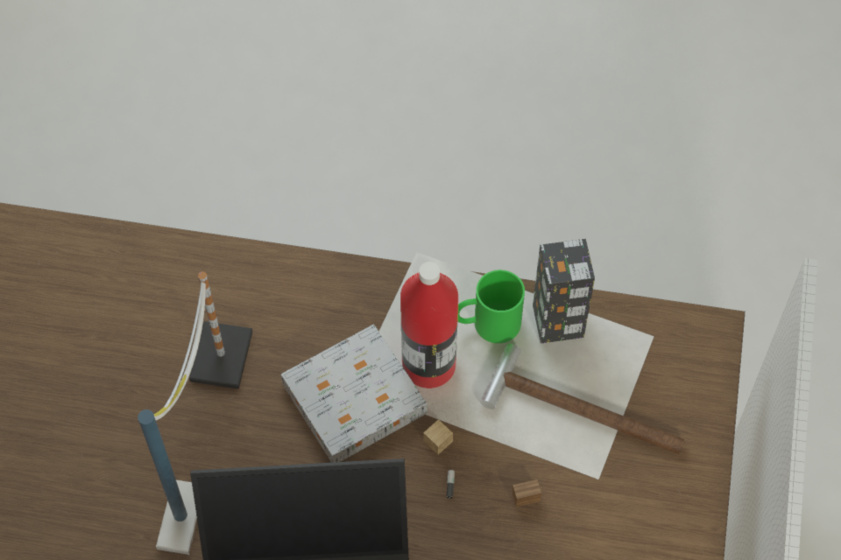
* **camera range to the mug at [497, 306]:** 2.79 m.
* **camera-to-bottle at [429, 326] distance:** 2.53 m.
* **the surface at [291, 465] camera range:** 2.46 m.
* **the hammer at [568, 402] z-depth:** 2.68 m.
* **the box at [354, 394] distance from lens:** 2.67 m.
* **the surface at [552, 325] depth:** 2.71 m.
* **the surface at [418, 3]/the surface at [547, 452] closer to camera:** The surface at [547, 452].
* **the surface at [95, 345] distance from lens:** 2.76 m.
